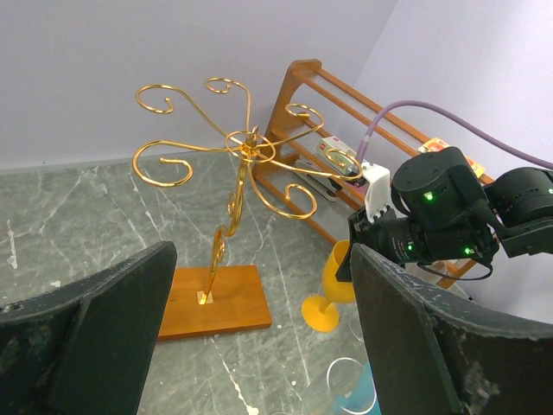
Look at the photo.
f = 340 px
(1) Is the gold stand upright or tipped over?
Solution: Upright
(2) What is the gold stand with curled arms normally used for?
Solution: Hanging stemmed glasses
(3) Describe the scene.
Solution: A gold metal stand with curled arms and a wooden base sits on a grey, marble-patterned surface. To its right, a black robot arm with a purple cable holds a yellow-orange stemmed cup, in front of a wooden rack. Two dark gripper fingers frame the bottom of the view, and a clear blue-tinted object is partly visible at the lower edge.
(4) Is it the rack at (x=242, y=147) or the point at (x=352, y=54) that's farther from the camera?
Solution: the point at (x=352, y=54)
